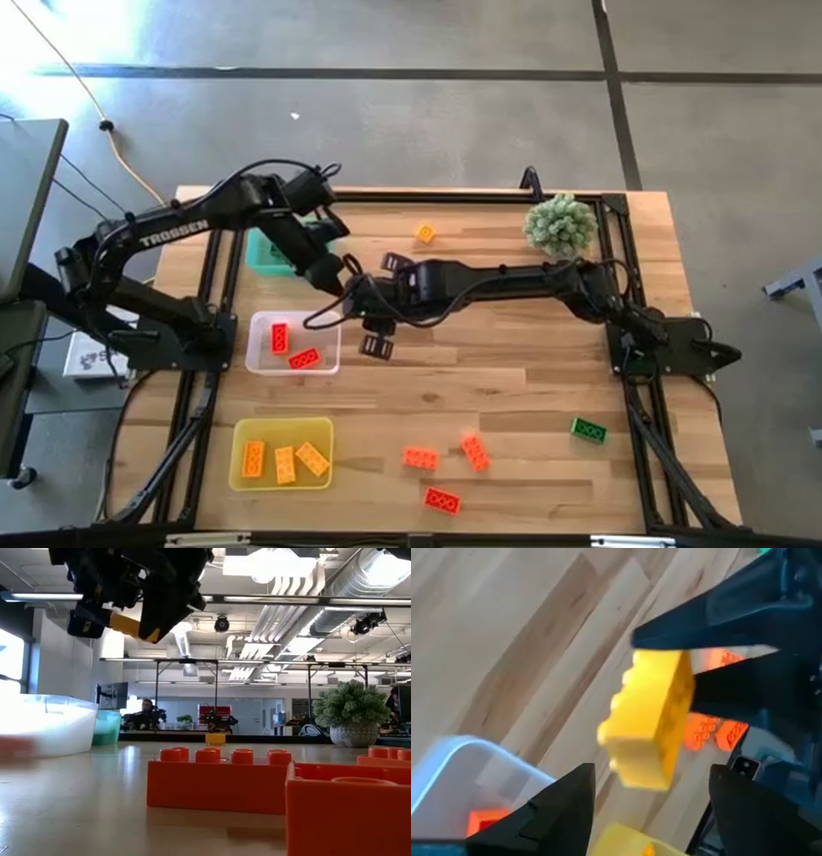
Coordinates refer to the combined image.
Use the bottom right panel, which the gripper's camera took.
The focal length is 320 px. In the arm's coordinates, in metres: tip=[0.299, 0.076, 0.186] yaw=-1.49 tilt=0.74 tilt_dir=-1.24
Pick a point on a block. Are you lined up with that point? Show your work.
Block: at (647, 721)
Spot straight below the gripper: (477, 715)
Gap right in the picture ≈ 0.009 m
Gap up in the picture ≈ 0.018 m
Picture right, in the arm's axes = (cos(yaw), sin(yaw)) = (cos(-1.49), sin(-1.49)) = (0.081, -0.997)
Picture up, in the arm's axes = (-sin(yaw), cos(yaw)) = (0.997, 0.081)
Move = gap right × picture right + gap up × picture up = 0.009 × (0.081, -0.997) + 0.018 × (0.997, 0.081) = (0.019, -0.008) m
New position = tip + move = (0.299, 0.076) + (0.019, -0.008) = (0.318, 0.068) m
Distance to move = √(0.019² + (-0.008)²) = 0.021 m
Lined up (within 0.02 m)? 0.021 ≥ 0.02, so no
